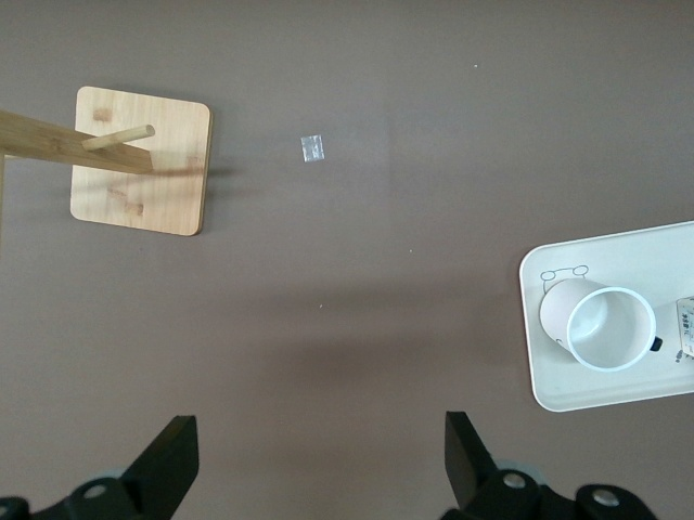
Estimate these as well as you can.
What depth does the camera see the rack located at (141, 163) at?
approximately 48.8 cm
How far are the rack located at (141, 163) and the tray located at (558, 385) from each other?
approximately 58.8 cm
Say whether the tray located at (558, 385) is located less than 30 cm from the camera that shot this. Answer yes or no.
no
How far is the cup located at (611, 324) from me, looking through this camera?
approximately 52.8 cm
